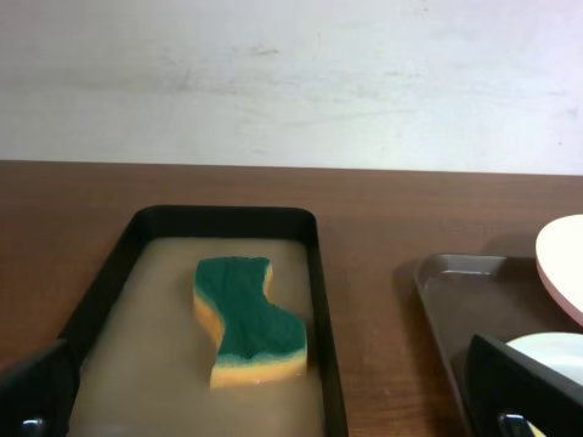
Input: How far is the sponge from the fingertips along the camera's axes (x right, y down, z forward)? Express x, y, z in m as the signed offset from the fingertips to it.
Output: [-0.012, 0.047, 0.188]
